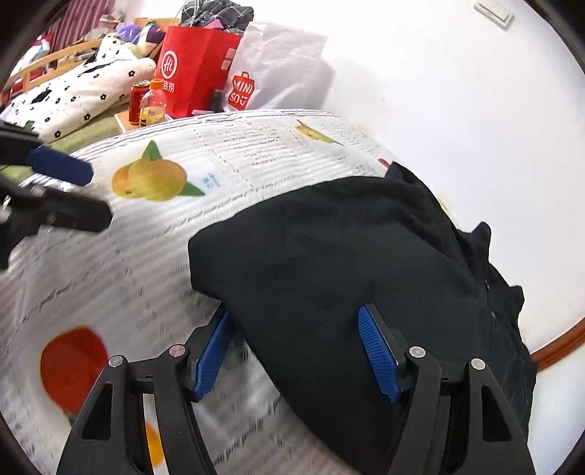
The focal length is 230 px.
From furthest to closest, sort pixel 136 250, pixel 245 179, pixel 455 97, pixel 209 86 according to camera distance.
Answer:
pixel 209 86 → pixel 455 97 → pixel 245 179 → pixel 136 250

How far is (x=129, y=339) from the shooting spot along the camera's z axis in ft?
0.295

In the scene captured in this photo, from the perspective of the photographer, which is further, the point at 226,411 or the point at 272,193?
the point at 272,193

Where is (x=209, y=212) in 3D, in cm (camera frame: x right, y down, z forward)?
(-6.6, -2.8, 16.0)

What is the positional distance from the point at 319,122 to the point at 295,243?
0.311 m

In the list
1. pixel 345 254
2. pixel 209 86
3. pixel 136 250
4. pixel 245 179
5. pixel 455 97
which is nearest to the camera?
pixel 136 250

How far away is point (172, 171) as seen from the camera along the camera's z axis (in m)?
0.165

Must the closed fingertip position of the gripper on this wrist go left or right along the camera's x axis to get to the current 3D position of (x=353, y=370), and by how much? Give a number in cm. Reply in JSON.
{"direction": "right", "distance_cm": 3.0}

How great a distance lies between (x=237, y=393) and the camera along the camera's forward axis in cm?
10.1

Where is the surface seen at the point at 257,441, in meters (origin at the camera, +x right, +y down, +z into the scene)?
(-0.021, 0.104, 0.088)

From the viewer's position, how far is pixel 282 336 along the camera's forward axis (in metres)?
0.110

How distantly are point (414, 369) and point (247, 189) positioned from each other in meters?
0.179

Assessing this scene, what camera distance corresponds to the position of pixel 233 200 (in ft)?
0.581

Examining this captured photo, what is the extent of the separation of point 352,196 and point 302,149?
0.410 ft

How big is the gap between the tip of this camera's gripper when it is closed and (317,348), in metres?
0.026

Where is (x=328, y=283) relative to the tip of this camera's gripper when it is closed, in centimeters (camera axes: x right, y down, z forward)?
(1.9, -1.6, 0.8)

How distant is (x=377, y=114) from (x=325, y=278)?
45.8cm

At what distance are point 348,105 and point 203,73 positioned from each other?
0.367 m

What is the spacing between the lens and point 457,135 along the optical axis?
337mm

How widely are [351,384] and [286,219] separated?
4.35 inches

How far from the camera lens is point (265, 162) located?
0.737ft

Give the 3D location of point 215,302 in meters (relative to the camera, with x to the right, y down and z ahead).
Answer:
(-0.048, 0.032, 0.126)

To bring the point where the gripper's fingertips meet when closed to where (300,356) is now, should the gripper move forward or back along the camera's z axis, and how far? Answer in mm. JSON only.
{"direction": "back", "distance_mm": 22}

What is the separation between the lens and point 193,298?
4.77 inches

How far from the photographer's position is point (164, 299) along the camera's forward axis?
4.44 inches

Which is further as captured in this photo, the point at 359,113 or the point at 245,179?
the point at 359,113

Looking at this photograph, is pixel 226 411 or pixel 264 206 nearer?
pixel 226 411
